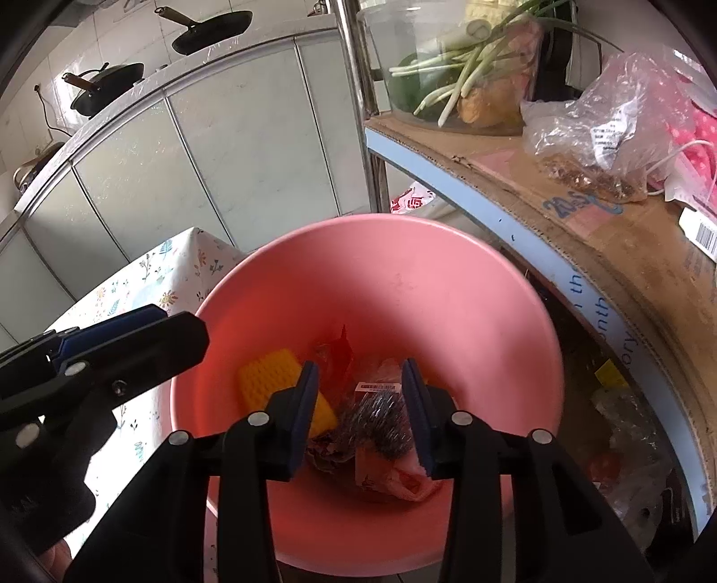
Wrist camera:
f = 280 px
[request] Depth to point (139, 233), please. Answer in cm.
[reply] 70 cm
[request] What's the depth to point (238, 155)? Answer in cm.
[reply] 70 cm
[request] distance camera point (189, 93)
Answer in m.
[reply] 0.50 m
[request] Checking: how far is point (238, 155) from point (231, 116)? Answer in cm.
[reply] 13 cm
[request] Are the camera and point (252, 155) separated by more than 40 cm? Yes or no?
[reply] Yes
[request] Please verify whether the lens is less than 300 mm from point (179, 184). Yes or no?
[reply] No
